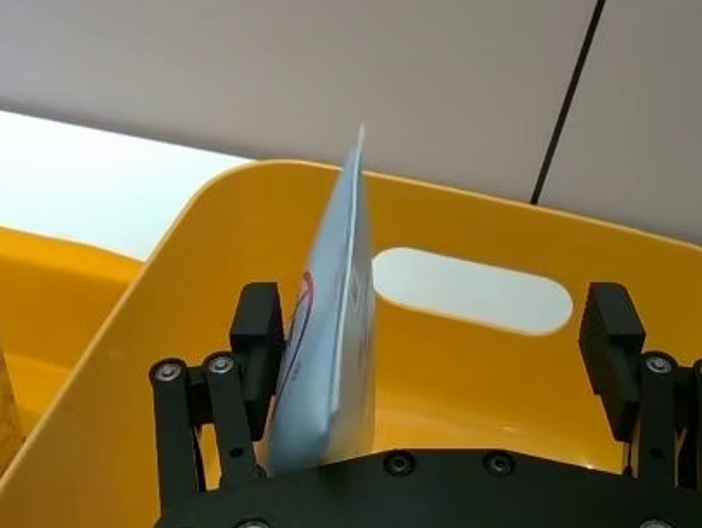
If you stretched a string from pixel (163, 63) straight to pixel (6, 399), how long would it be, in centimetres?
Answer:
Approx. 21.7 cm
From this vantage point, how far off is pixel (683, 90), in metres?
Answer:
Approx. 0.329 m
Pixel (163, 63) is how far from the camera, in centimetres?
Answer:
Approx. 39.7 cm
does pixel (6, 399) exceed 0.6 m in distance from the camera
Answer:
No
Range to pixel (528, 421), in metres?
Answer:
Approx. 0.301 m
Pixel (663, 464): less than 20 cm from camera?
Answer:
Yes
